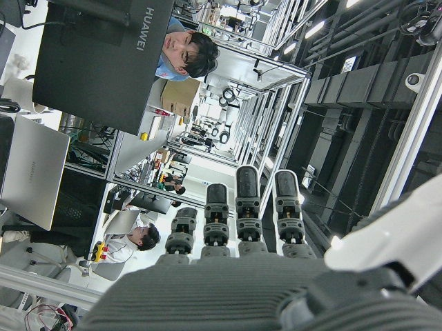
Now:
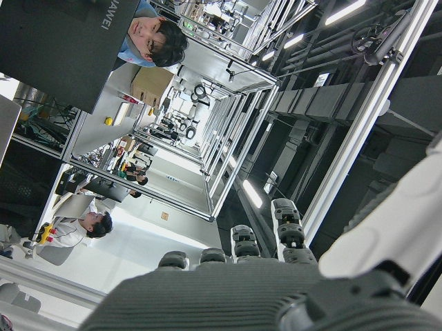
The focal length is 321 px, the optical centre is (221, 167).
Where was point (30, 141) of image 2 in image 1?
[75, 165]
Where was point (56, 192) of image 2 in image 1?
[104, 211]
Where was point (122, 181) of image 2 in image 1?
[162, 192]
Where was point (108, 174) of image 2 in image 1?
[149, 188]
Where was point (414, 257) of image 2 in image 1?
on the gripper
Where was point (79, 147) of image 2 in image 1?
[120, 166]
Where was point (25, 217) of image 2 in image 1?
[78, 238]
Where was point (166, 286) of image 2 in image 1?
on the gripper
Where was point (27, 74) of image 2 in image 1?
[72, 105]
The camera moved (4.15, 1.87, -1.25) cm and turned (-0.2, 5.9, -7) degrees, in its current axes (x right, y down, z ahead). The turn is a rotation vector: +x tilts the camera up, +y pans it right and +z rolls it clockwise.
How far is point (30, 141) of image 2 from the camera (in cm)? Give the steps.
In image 1: (75, 165)
Lens distortion: small
Corrected for the turn = (75, 165) rotated by (0.2, -5.9, 7) degrees = (35, 143)
Disparity in x = 35 - 30 = 5 px, too small to triangulate
Depth ~ 221.8 cm
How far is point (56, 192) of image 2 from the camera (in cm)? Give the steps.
In image 1: (104, 211)
Lens distortion: small
Corrected for the turn = (104, 211) rotated by (0.2, -5.9, 7) degrees = (60, 195)
Disparity in x = 60 - 56 = 4 px, too small to triangulate
Depth ~ 225.7 cm
